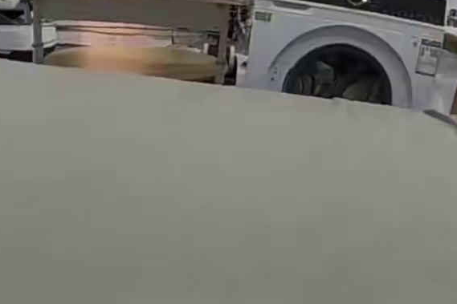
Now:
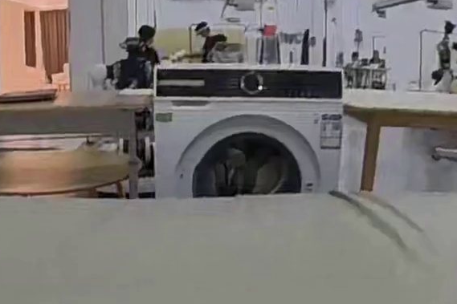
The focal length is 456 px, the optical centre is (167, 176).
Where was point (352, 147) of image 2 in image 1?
[447, 78]
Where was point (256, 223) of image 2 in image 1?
[355, 122]
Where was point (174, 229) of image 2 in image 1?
[273, 114]
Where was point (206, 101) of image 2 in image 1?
[307, 6]
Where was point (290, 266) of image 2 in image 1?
[392, 162]
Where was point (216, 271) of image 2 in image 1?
[319, 154]
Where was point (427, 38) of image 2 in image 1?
out of view
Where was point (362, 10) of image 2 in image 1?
out of view
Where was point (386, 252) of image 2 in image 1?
out of view
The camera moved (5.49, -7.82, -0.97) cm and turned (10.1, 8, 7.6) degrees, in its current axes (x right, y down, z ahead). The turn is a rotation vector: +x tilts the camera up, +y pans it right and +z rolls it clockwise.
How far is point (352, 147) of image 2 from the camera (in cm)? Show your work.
In image 1: (447, 78)
Lens distortion: too large to triangulate
Estimated depth ≈ 141.0 cm
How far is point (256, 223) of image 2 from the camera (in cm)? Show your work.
In image 1: (355, 122)
Lens distortion: too large to triangulate
Estimated depth ≈ 82.2 cm
